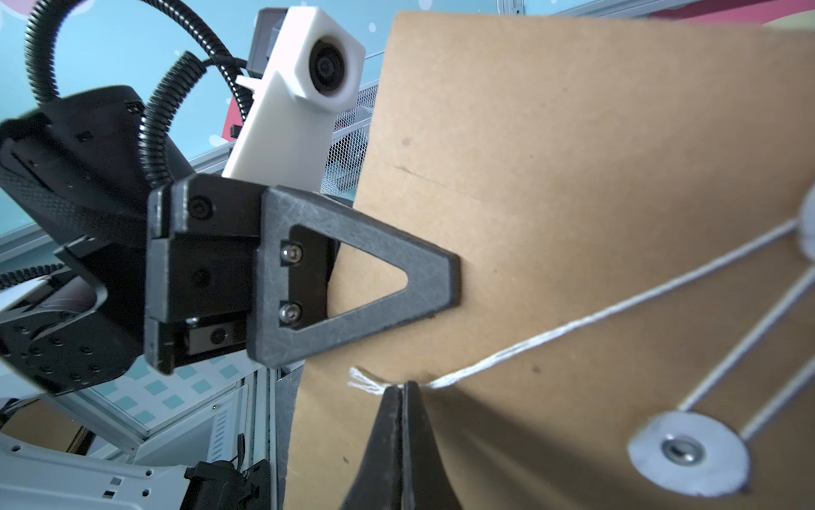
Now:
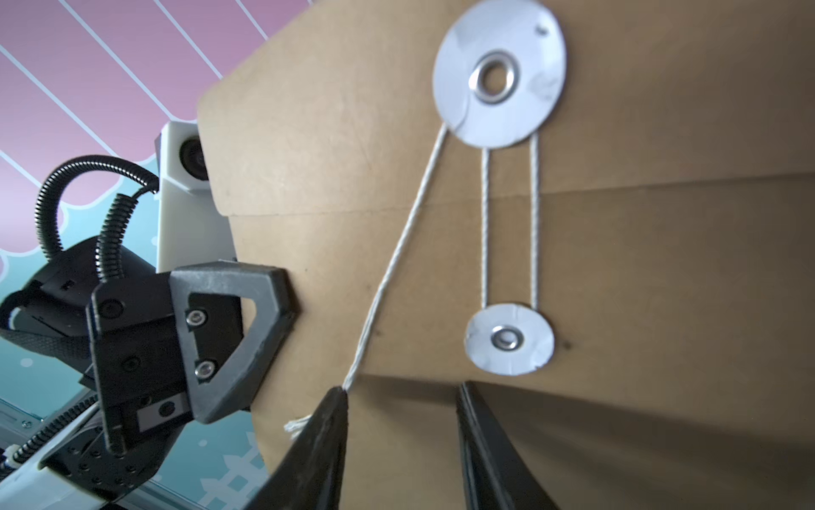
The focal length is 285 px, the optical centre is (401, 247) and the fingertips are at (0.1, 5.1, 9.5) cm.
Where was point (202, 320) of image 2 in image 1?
[298, 258]
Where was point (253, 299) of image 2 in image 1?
[406, 272]
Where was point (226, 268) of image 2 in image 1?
[364, 220]
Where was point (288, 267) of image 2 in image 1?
[464, 256]
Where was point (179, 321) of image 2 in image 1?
[266, 248]
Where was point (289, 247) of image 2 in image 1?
[478, 239]
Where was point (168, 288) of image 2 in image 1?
[259, 205]
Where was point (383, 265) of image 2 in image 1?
[597, 307]
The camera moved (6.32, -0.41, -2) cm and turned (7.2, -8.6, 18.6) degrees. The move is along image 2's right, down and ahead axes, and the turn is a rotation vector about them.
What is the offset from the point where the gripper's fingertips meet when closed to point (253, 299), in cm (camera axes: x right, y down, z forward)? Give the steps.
Same point in image 1: (406, 272)
Lens distortion: small
Without the rotation = (406, 272) rotated by (-7.2, 8.6, -18.6) degrees = (463, 299)
Shift in x = 463 − 253 = 210 px
Pixels from centre = 463 − 401 = 62 px
Depth = (focal length × move right − pixels from centre × move ahead) ÷ shift = (285 × 6.32 − 62 × (-2)) ÷ 210 = (1801.2 − (-124)) ÷ 210 = 1925.2 ÷ 210 = 9.2 cm
Right of the camera = (x − centre x) × depth ÷ focal length = (253 − 401) × 9.2 ÷ 285 = -4.8 cm
Down from the camera = (y − centre y) × depth ÷ focal length = (299 − 247) × 9.2 ÷ 285 = 1.7 cm
Offset = (right, down, depth) − fingertips = (-4.8, 1.7, 9.2) − (0.1, 5.1, 9.5) = (-4.9, -3.4, -0.3) cm
Between the fingers? no
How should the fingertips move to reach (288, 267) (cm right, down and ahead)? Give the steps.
Same point in image 1: (464, 256)
Lens distortion: small
Without the rotation = (464, 256) rotated by (-7.2, 8.6, -18.6) degrees = (516, 264)
Shift in x = 516 − 288 = 228 px
Pixels from centre = 516 − 401 = 115 px
Depth = (focal length × move right − pixels from centre × move ahead) ÷ shift = (285 × 6.32 − 115 × (-2)) ÷ 228 = (1801.2 − (-230)) ÷ 228 = 2031.2 ÷ 228 = 8.9 cm
Right of the camera = (x − centre x) × depth ÷ focal length = (288 − 401) × 8.9 ÷ 285 = -3.5 cm
Down from the camera = (y − centre y) × depth ÷ focal length = (267 − 247) × 8.9 ÷ 285 = 0.6 cm
Offset = (right, down, depth) − fingertips = (-3.5, 0.6, 8.9) − (0.1, 5.1, 9.5) = (-3.6, -4.5, -0.6) cm
Between the fingers? no
